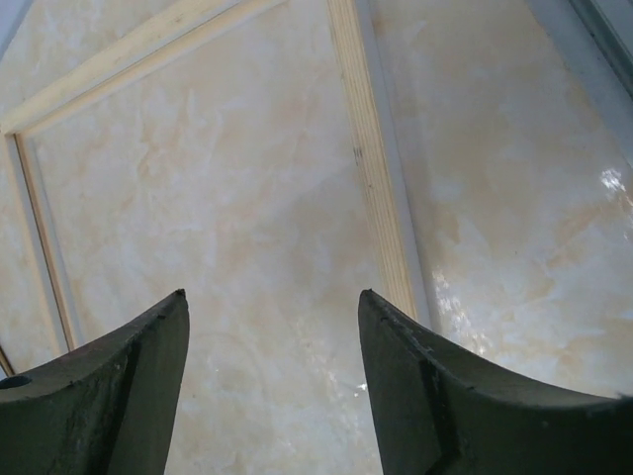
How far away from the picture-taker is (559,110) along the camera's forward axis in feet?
0.606

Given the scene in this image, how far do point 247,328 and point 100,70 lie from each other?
21.5 centimetres

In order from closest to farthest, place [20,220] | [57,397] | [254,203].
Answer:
[57,397] < [254,203] < [20,220]

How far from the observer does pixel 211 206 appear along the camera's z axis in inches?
10.92

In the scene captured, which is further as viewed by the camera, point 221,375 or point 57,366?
point 221,375

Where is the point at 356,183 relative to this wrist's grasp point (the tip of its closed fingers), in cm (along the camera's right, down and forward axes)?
(3.6, -5.0, 8.1)

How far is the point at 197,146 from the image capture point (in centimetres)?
27.5

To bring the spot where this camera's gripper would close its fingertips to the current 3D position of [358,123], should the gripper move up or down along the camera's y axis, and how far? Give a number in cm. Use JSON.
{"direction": "up", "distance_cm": 8.1}

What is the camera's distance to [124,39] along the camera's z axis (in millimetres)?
285

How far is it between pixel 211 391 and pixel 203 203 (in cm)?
13.8

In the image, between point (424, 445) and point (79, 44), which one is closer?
point (424, 445)

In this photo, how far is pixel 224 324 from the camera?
0.952 ft

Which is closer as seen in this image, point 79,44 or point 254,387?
point 254,387

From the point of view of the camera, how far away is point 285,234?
0.255 m

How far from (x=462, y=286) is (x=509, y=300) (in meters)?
0.021

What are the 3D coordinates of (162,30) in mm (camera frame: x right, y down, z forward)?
(-100, -134, 269)

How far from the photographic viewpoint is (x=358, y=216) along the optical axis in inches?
9.13

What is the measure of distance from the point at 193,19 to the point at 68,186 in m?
0.184

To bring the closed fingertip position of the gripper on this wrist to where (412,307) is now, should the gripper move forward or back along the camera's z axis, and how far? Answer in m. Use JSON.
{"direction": "forward", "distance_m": 0.073}

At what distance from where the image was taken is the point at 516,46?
0.615 ft

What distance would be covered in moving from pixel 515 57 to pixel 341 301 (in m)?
0.145

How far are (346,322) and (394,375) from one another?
0.144 m

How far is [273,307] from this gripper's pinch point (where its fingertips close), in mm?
123

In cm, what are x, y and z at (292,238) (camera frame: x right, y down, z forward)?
(-1.5, 0.1, 25.4)

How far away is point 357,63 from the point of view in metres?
0.219

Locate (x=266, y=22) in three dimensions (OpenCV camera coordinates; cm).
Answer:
(-2.8, -12.1, 23.8)

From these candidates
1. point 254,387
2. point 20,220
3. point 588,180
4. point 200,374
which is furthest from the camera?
point 20,220
